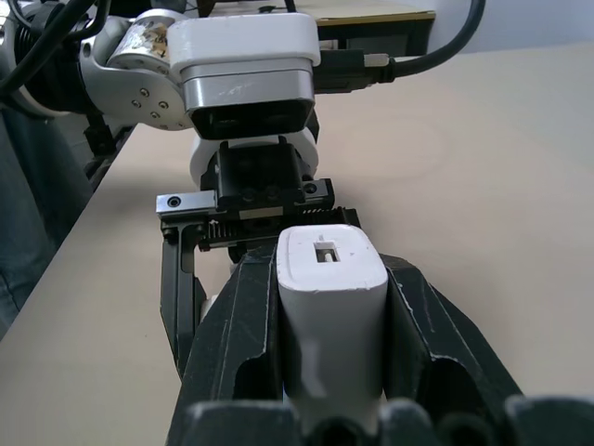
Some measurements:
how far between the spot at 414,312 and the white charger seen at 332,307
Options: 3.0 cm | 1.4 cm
1.4 cm

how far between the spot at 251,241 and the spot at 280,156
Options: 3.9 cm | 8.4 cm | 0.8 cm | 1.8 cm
3.9 cm

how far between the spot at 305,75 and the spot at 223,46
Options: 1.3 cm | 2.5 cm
2.5 cm

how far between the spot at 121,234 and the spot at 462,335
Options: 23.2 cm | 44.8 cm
23.2 cm

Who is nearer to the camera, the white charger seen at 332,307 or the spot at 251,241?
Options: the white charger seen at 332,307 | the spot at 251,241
the white charger seen at 332,307

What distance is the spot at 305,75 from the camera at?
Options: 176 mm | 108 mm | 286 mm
108 mm

